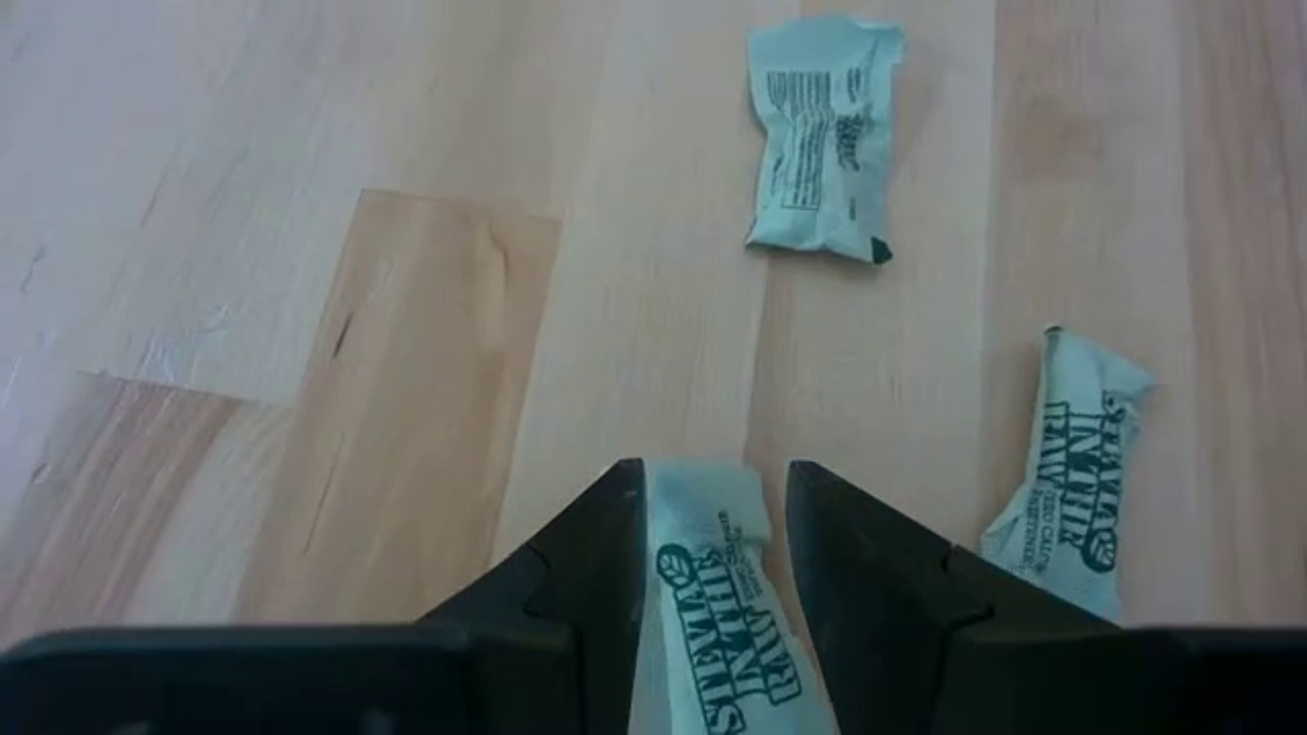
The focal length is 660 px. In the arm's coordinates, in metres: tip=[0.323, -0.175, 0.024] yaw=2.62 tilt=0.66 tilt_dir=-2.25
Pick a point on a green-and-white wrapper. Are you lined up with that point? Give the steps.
Green-and-white wrapper: pixel (719, 625)
Spot straight below the gripper: (707, 497)
Offset right in the picture ≈ 0.002 m
Offset up in the picture ≈ -0.021 m
Picture right, in the arm's axes = (cos(yaw), sin(yaw)) = (cos(2.62), sin(2.62)) = (-0.867, 0.498)
Picture up, in the arm's axes = (-sin(yaw), cos(yaw)) = (-0.498, -0.867)
Move = offset right × picture right + offset up × picture up = 0.002 × (-0.867, 0.498) + (-0.021) × (-0.498, -0.867) = (0.009, 0.019) m
Target = tip + move = (0.323, -0.175) + (0.009, 0.019) = (0.332, -0.156) m
Distance to move = √(0.009² + 0.019²) = 0.021 m
Lined up (within 0.02 m)? 0.021 ≥ 0.02, so no
